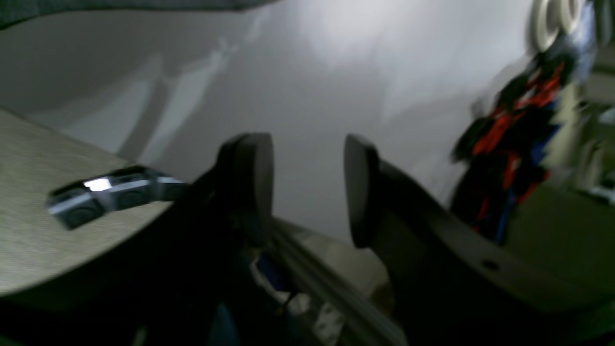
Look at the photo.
The picture puts the spot at pixel <292, 66> at a depth of 24.8 cm.
distance from the spot at pixel <452, 182> to the spot at pixel <59, 126> is roughly 60.2 cm
For the spot at pixel <452, 182> versus the spot at pixel <4, 255>, the deeper object is the spot at pixel <4, 255>.
In this image, the depth of the spot at pixel <308, 26> is roughly 24.5 cm.
In this image, the depth of the spot at pixel <541, 48> is roughly 52.9 cm.
The 3D distance between the spot at pixel <4, 255> and the spot at pixel <208, 26> comes to 97.2 cm.
When the spot at pixel <208, 26> and the spot at pixel <59, 126> are compared by distance to the camera, the closer is the spot at pixel <59, 126>.
